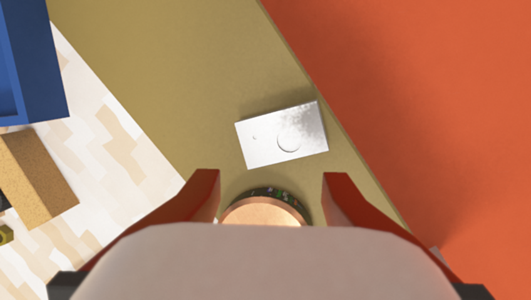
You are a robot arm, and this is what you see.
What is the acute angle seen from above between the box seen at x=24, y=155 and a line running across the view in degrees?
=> 61
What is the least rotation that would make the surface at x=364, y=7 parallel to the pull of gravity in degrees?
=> 90
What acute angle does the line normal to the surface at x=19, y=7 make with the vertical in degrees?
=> 90
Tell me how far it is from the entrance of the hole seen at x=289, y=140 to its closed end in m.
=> 0.006
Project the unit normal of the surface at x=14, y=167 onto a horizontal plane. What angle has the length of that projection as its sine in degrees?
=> 1
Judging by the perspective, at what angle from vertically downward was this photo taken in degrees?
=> 15
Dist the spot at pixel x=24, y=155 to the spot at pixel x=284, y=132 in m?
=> 0.236
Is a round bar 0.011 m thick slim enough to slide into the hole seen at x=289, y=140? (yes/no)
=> yes
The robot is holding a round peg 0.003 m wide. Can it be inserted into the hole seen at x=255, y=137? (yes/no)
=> yes
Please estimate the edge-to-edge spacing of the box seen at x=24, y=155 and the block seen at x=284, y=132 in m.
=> 0.181
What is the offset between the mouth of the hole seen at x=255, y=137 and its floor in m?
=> 0.003
